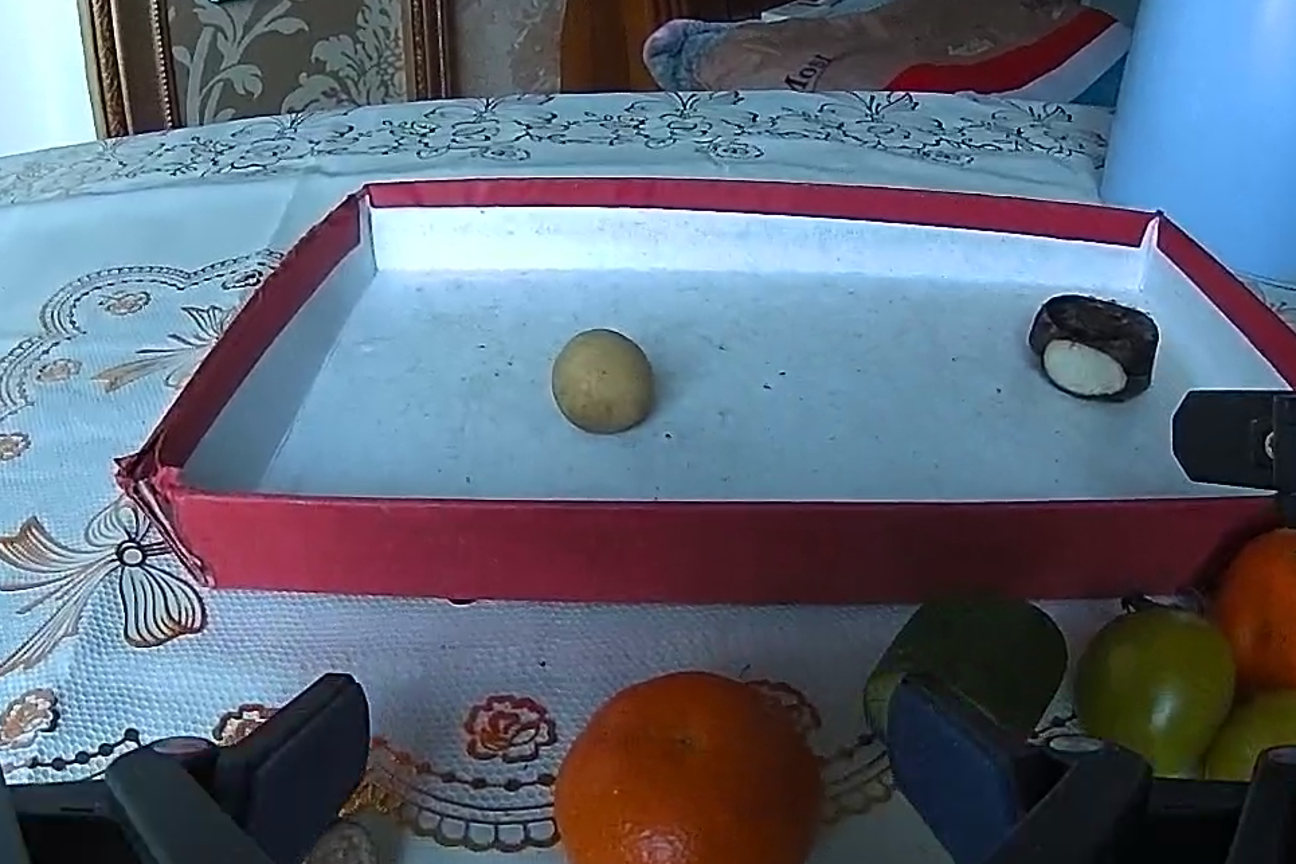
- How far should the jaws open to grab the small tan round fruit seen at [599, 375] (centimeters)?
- 2.8 cm
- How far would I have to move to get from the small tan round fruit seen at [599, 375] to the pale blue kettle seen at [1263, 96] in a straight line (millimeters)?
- 347 mm
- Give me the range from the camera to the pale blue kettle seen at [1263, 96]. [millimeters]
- 374 mm
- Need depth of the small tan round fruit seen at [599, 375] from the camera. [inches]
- 10.5 in
